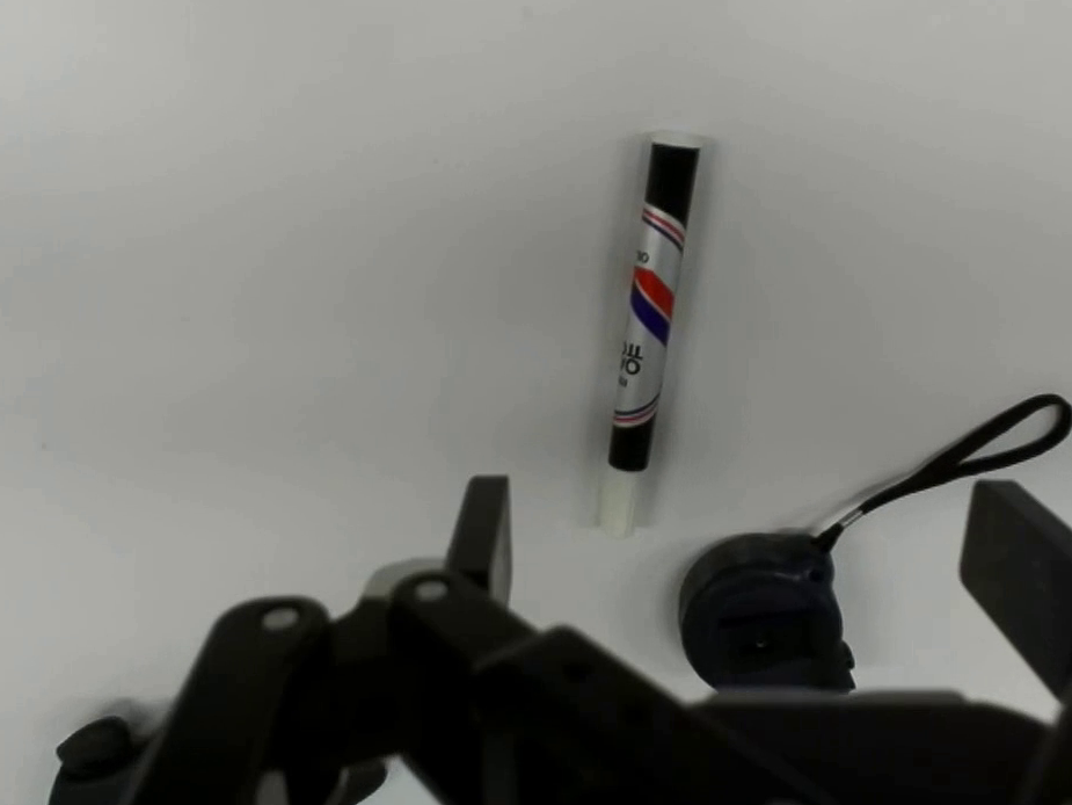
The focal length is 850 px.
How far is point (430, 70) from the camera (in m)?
0.28
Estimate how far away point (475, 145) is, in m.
0.28
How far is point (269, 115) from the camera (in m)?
0.28
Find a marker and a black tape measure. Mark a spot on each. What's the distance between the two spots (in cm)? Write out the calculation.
Marker: pixel (648, 334), depth ≈ 29.1 cm
Black tape measure: pixel (761, 608), depth ≈ 31.3 cm
Difference in the image plane ≈ 10.8 cm
Depth difference = 31.3 − 29.1 = 2.2 cm
Total distance = √(difference in the image plane² + depth difference²) = √(10.8² + 2.2²) = 11.0 cm
